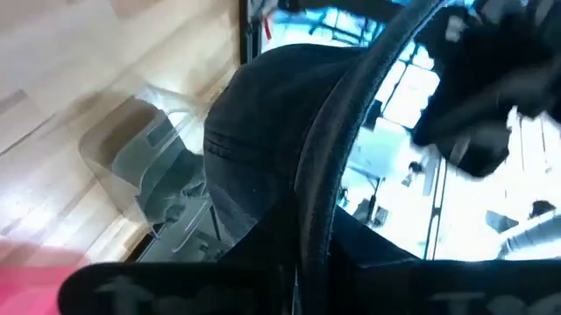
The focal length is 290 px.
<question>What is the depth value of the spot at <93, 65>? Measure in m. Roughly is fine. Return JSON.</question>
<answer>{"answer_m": 0.33}</answer>
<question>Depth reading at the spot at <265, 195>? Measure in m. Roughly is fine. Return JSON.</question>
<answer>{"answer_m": 0.12}</answer>
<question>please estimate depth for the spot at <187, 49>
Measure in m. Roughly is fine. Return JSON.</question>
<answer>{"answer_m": 0.48}</answer>
